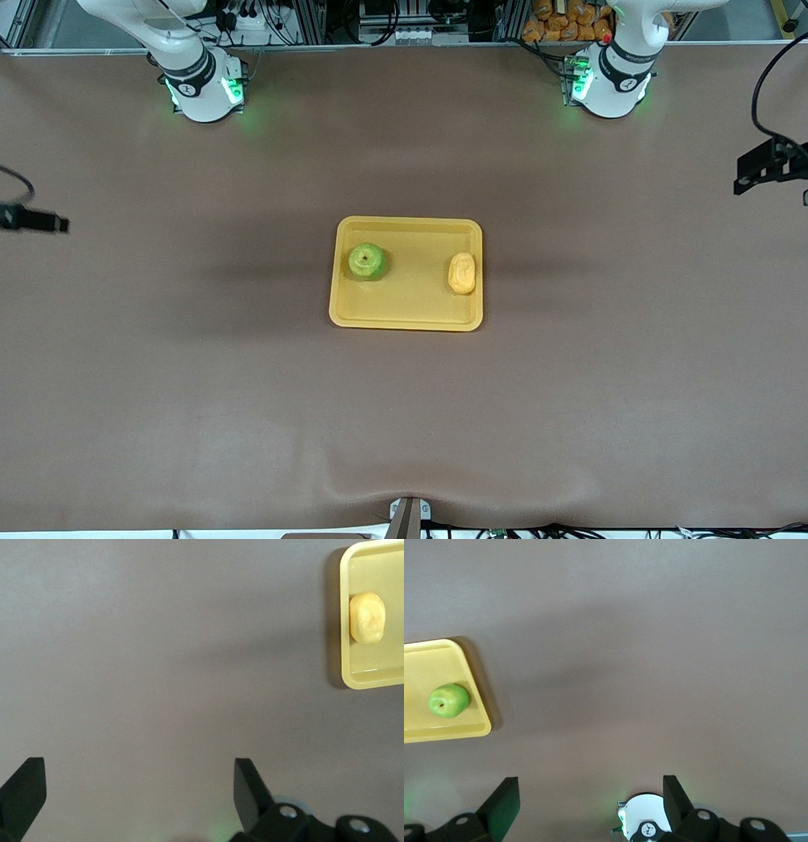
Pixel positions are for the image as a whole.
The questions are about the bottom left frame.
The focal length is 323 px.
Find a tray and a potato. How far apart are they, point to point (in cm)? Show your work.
Tray: at (381, 677), depth ~ 58.6 cm
Potato: at (368, 617), depth ~ 54.5 cm
Difference across the image ~ 11.7 cm
Depth difference = 58.6 - 54.5 = 4.1 cm
Total distance = sqrt(difference across the image**2 + depth difference**2) = sqrt(11.7**2 + 4.1**2) = 12.4 cm
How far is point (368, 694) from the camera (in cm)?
60.3
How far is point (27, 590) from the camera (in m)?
0.575
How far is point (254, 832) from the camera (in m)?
0.093
